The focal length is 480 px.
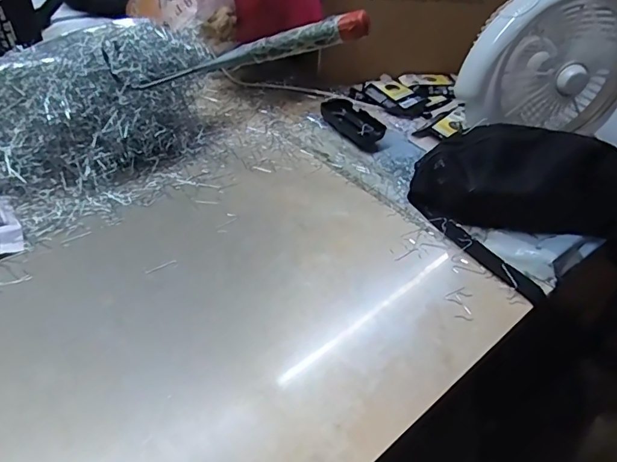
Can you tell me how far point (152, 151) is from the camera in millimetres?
600

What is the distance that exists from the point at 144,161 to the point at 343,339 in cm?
34.0

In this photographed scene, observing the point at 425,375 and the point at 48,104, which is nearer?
the point at 425,375

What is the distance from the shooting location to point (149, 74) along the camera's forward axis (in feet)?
1.892

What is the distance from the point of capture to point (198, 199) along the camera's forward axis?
579 mm

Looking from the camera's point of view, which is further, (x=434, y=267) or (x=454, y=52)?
(x=454, y=52)

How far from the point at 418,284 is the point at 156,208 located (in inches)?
12.16

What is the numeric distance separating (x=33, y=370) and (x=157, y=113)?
334mm

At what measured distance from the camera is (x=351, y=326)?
45.1 centimetres

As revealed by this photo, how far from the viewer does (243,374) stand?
0.405 metres

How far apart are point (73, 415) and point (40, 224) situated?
0.794ft

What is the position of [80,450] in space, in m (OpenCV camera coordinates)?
(-0.168, 0.162, 0.351)

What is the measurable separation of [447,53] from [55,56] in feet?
2.006

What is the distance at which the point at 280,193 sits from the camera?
1.976 ft

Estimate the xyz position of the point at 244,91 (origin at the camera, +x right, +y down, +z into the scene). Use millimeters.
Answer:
(-108, -234, 800)

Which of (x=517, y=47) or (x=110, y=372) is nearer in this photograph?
(x=110, y=372)

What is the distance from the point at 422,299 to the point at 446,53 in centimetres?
53.1

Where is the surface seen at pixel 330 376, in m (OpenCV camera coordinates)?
(0.019, 0.126, 0.412)

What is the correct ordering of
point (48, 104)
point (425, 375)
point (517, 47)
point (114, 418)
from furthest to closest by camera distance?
1. point (517, 47)
2. point (48, 104)
3. point (425, 375)
4. point (114, 418)

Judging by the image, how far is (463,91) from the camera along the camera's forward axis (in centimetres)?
64.8

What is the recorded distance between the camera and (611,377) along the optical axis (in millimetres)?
755

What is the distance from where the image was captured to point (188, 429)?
36.7 centimetres

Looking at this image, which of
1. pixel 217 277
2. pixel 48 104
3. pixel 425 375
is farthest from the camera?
pixel 48 104
